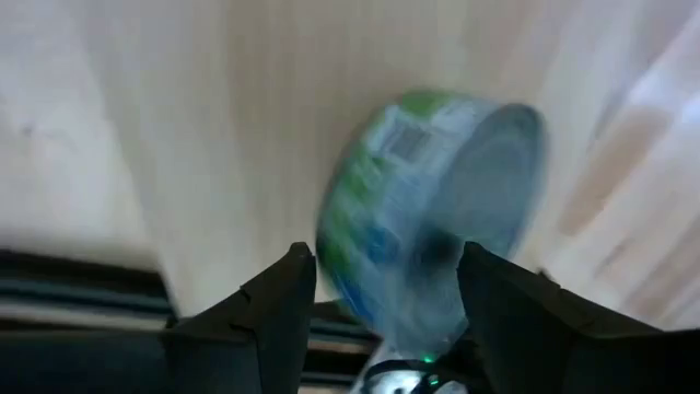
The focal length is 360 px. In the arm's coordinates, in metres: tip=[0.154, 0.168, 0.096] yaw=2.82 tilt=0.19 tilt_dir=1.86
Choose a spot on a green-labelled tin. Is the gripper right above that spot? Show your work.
Green-labelled tin: at (439, 208)
Going straight down, the gripper lands at: (386, 261)
Error right in the picture ≈ 0.015 m
Error up in the picture ≈ 0.017 m
Picture right, in the arm's axes = (cos(yaw), sin(yaw)) = (cos(2.82), sin(2.82)) = (-0.949, 0.316)
Picture up, in the arm's axes = (-sin(yaw), cos(yaw)) = (-0.316, -0.949)
Move = error right · picture right + error up · picture up = 0.015 · (-0.949, 0.316) + 0.017 · (-0.316, -0.949) = (-0.020, -0.011) m
New position = tip + move = (0.154, 0.168) + (-0.020, -0.011) = (0.134, 0.157) m
Length of the move = √((-0.020)² + (-0.011)²) = 0.023 m
Lined up (within 0.02 m)? 0.023 ≥ 0.02, so no
